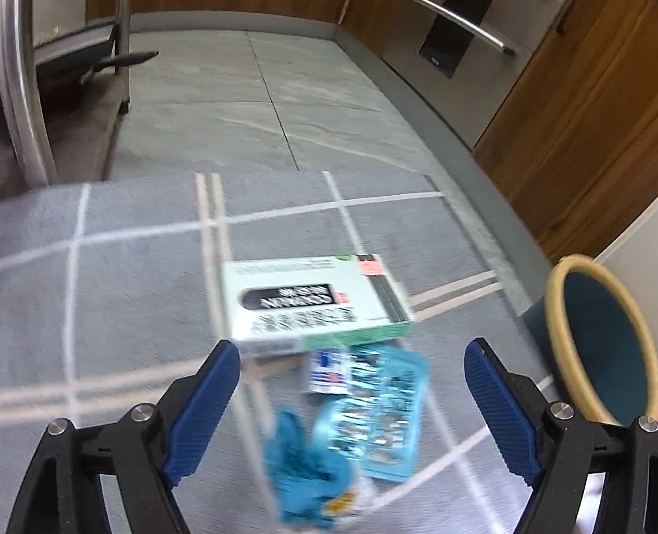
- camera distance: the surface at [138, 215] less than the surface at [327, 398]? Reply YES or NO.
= NO.
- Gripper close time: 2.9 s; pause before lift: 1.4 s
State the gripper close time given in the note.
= The gripper close time is 2.9 s.
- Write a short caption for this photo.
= Gripper over items on checked cloth
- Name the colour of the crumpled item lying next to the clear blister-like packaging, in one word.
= Blue
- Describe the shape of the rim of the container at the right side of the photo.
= The rim is round, appearing as an oval from this angle.
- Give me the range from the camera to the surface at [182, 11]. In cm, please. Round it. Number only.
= 100
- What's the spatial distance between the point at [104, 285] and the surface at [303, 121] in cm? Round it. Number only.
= 75
